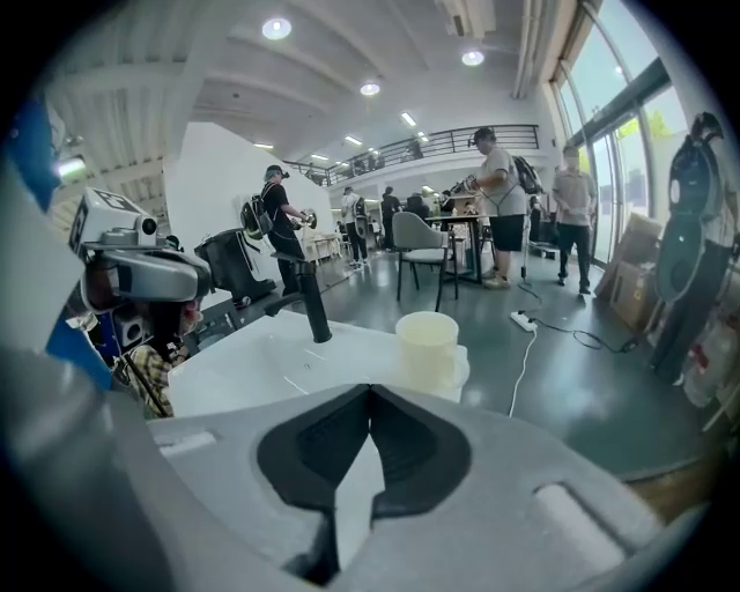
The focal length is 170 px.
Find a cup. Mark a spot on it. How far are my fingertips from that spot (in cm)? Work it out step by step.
Where the fingertips would meet: pixel (360, 379), depth ≈ 10.7 cm
Cup: pixel (427, 353), depth ≈ 20.1 cm
Forward = object depth − fingertip depth = 20.1 − 10.7 = 9.4 cm
Right of the fingertips ≈ 7.5 cm
Down from the fingertips ≈ 1.5 cm
Straight-line distance = √(forward² + right² + down²) = √(9.4² + 7.5² + 1.5²) = 12.1 cm
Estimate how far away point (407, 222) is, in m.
1.190
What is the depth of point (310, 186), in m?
4.387
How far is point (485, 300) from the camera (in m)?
1.469
